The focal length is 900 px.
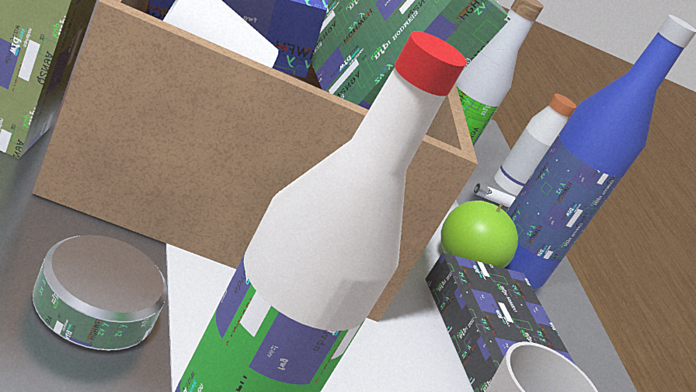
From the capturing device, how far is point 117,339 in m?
0.59

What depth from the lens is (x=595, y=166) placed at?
865 mm

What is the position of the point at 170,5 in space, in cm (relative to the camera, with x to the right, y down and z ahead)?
(-16.0, -17.2, 81.1)

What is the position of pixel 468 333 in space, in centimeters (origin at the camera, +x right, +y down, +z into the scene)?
(10.3, 11.8, 77.1)

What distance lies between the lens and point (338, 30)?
0.90 meters

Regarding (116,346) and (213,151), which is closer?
(116,346)

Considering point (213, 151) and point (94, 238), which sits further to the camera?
point (213, 151)

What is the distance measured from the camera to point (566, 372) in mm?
654

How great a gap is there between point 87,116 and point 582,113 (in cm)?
46.8

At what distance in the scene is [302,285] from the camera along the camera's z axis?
17.81 inches

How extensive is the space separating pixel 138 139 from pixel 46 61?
94 millimetres

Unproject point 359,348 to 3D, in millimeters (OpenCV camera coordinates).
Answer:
(9, 123, 722)

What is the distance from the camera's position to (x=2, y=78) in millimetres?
692

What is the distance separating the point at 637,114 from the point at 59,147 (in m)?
0.52

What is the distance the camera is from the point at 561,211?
2.925ft

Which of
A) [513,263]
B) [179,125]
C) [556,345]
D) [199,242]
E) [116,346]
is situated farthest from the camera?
[513,263]

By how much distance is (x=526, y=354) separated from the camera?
651mm

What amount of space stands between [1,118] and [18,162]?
0.122 ft

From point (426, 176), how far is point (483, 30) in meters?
0.17

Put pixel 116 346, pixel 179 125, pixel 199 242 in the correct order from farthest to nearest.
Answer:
pixel 199 242 → pixel 179 125 → pixel 116 346

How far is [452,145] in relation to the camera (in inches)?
28.28

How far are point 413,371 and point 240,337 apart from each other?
0.28 meters

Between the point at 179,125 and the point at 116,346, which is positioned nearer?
the point at 116,346
